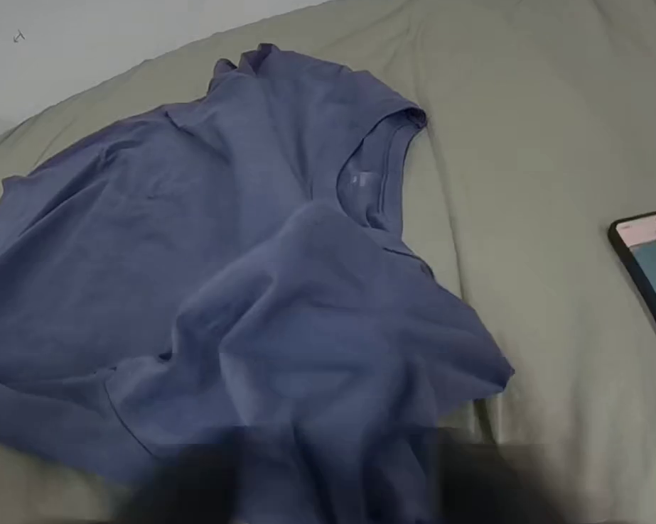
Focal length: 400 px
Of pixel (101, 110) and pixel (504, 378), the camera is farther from pixel (101, 110).
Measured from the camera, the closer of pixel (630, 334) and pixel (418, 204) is pixel (630, 334).
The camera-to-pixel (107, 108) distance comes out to 681 mm.
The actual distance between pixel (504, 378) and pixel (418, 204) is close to 144 mm.
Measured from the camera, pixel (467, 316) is 157 mm away.
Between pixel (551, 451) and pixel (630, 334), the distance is 78 mm.
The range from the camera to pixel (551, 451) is 147 mm.
